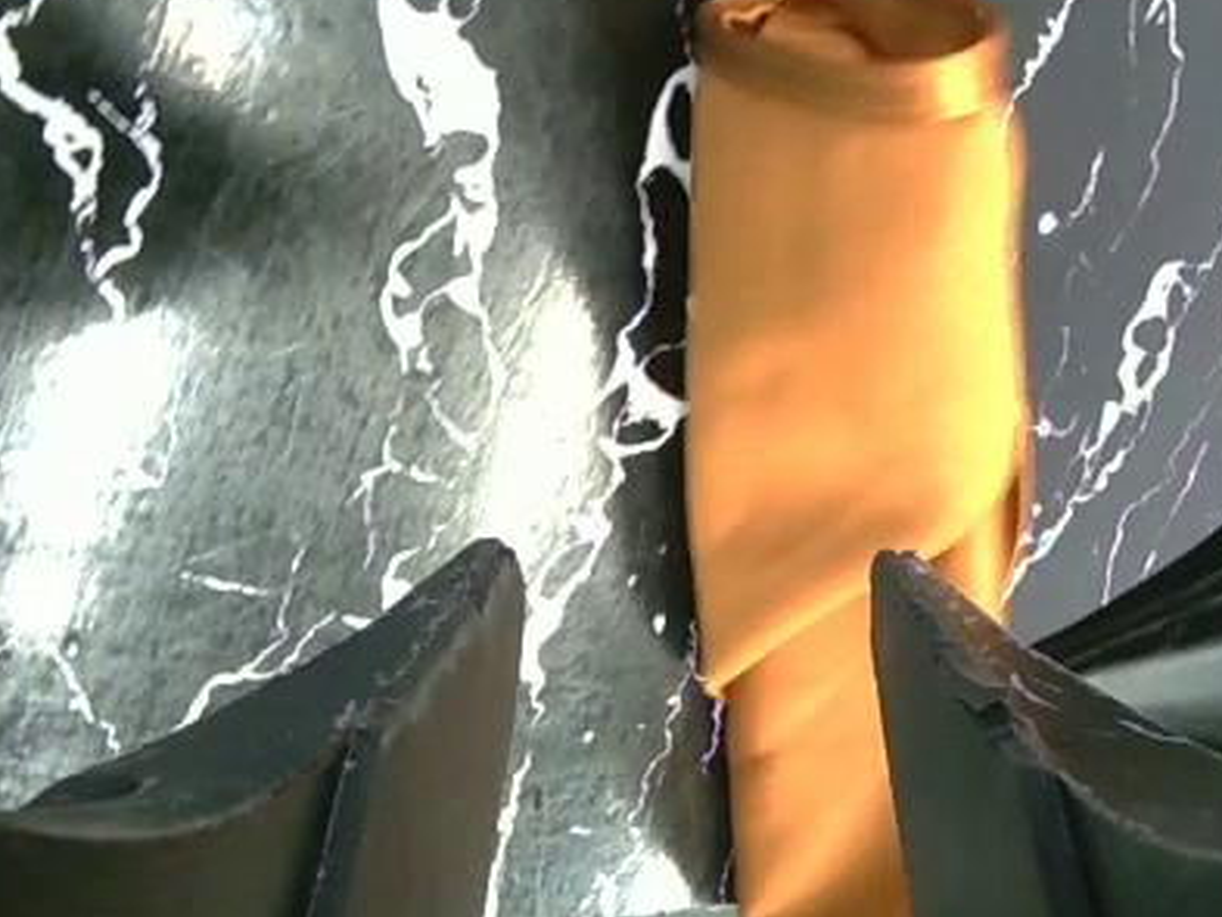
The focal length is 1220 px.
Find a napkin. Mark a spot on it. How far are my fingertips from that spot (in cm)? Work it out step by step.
Where the fingertips would meet: at (704, 570), depth ≈ 14.9 cm
Napkin: at (847, 340), depth ≈ 22.0 cm
Forward = object depth − fingertip depth = 22.0 − 14.9 = 7.1 cm
Right of the fingertips ≈ 2.5 cm
Down from the fingertips ≈ -3.2 cm
Distance = √(forward² + right² + down²) = √(7.1² + 2.5² + (-3.2)²) = 8.2 cm
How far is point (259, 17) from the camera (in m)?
0.178
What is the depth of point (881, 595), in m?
0.148
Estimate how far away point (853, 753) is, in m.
0.279
